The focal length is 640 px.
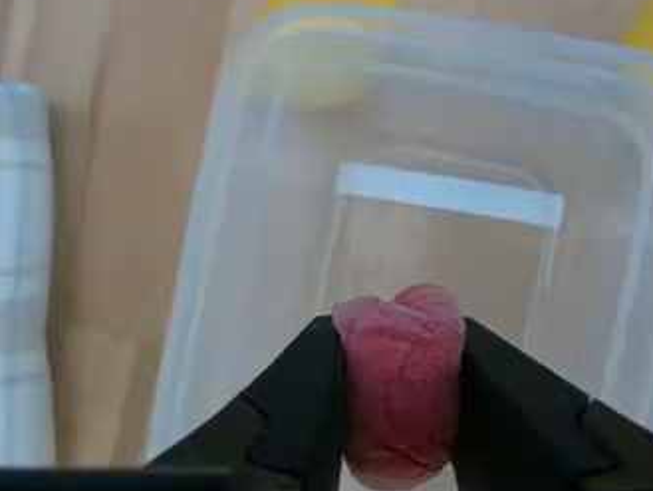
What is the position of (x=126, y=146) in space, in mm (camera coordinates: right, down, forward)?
(-77, -38, 249)

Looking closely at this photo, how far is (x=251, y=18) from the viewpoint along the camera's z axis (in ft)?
0.788

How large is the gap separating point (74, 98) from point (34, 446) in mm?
131

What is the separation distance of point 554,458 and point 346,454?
0.121 ft

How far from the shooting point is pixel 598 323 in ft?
0.726

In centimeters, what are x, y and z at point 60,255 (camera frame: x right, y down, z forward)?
(-10.4, 0.4, 25.3)

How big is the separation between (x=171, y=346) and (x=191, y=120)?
86mm

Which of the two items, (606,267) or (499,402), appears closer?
(499,402)

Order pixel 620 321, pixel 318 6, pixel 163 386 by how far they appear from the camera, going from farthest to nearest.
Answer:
1. pixel 163 386
2. pixel 620 321
3. pixel 318 6

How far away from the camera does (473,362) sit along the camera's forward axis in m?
0.088

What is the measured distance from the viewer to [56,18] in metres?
0.253

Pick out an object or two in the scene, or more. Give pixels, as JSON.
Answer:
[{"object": "clear tupperware", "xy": [441, 213]}]

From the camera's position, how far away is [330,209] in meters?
0.236

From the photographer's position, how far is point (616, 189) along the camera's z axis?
0.220m

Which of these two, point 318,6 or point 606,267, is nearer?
point 318,6

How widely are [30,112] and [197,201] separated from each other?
6.8 centimetres

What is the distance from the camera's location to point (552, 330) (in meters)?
0.224

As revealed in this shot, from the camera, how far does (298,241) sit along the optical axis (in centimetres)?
23.8
